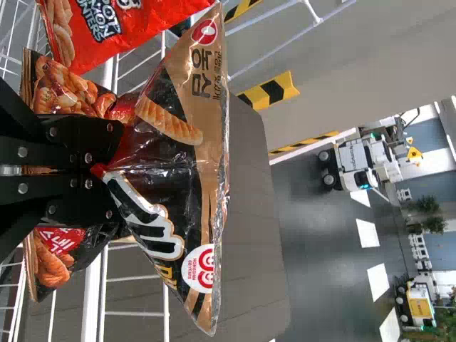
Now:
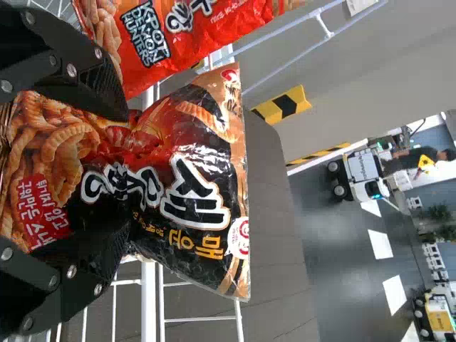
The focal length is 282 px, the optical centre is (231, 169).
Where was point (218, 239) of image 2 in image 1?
moved
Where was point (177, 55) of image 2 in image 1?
[128, 31]
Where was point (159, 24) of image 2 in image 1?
[110, 0]
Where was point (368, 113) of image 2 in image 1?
[355, 102]
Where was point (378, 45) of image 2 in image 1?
[367, 34]
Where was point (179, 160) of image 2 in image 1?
moved
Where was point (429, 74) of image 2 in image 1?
[416, 65]
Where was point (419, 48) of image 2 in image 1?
[406, 38]
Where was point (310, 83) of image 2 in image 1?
[298, 70]
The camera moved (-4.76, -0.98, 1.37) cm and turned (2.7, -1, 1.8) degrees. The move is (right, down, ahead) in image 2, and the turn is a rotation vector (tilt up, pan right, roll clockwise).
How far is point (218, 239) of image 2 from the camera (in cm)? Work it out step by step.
Match in image 1: it moved, so can't triangulate
Estimated depth: about 14.2 cm
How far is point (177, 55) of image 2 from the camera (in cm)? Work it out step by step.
Match in image 1: (128, 31)
Lens distortion: small
Corrected for the turn = (128, 31) rotated by (-2.7, 1, -1.8) degrees = (132, 51)
Disparity in x = 132 - 177 = -45 px
Pixels from centre = 132 - 231 = -99 px
Depth = (focal length * move right - pixels from centre * move ahead) / disparity = (282 * (-4.76) - (-99) * 1.37) / (-45) = (-1342.32 - (-135.63)) / (-45) = -1206.69 / (-45) = 26.8 cm
